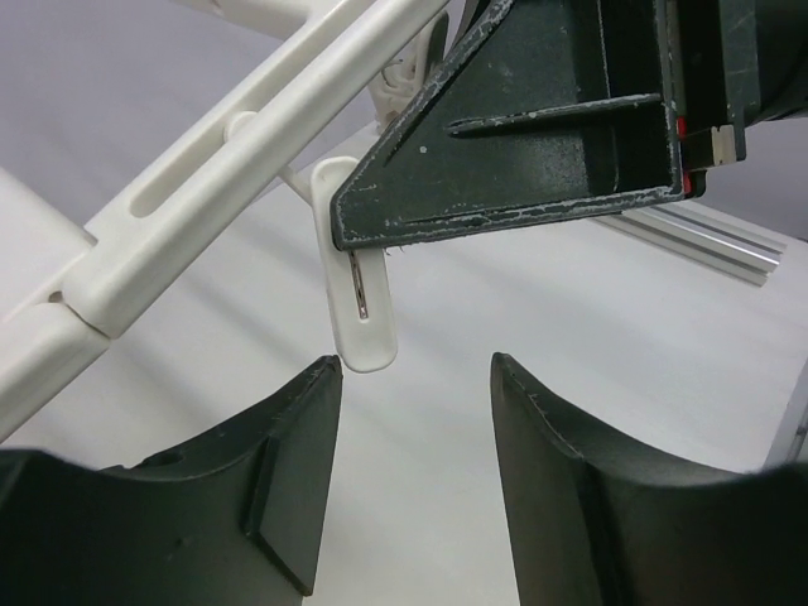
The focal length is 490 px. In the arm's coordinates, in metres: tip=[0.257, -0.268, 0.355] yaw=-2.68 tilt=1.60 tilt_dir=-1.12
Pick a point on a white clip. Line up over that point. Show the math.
White clip: pixel (360, 303)
Spot straight below the gripper: (413, 367)
Offset right in the image ≈ -0.010 m
Offset up in the image ≈ 0.000 m
Image right, in the arm's axes = (cos(yaw), sin(yaw)) = (cos(-2.68), sin(-2.68)) = (-0.895, -0.445)
Image up, in the arm's axes = (-sin(yaw), cos(yaw)) = (0.445, -0.895)
Move = offset right × image right + offset up × image up = -0.010 × (-0.895, -0.445) + 0.000 × (0.445, -0.895) = (0.009, 0.004) m
Target = tip + move = (0.257, -0.268) + (0.009, 0.004) = (0.266, -0.264) m
Length of the move = √(0.009² + 0.004²) = 0.010 m
Lined up before moving (within 0.02 m)? 0.010 < 0.02, so yes
